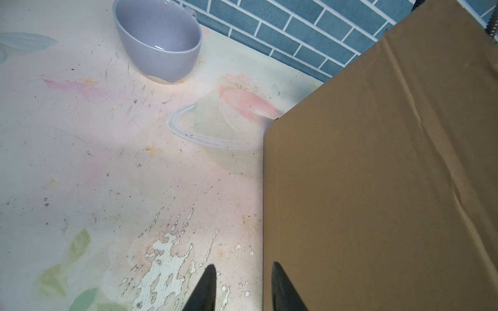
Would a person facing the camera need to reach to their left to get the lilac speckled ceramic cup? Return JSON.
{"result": "no"}

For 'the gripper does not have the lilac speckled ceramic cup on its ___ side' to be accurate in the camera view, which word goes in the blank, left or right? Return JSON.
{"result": "right"}

